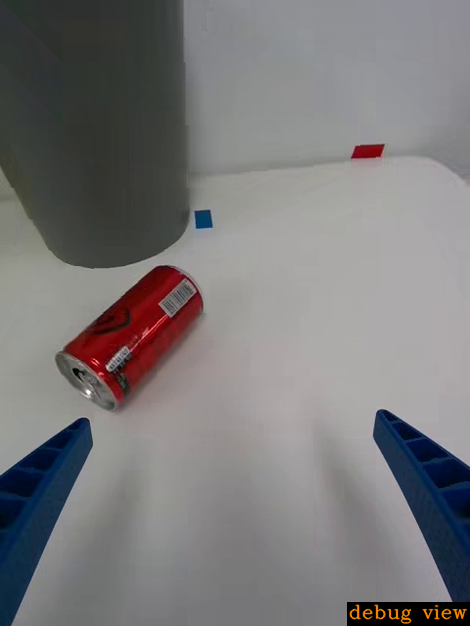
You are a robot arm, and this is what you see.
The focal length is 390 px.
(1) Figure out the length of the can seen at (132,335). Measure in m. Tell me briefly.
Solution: Roughly 0.11 meters at its longest.
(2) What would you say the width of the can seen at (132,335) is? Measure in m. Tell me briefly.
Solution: Approximately 0.05 meters.
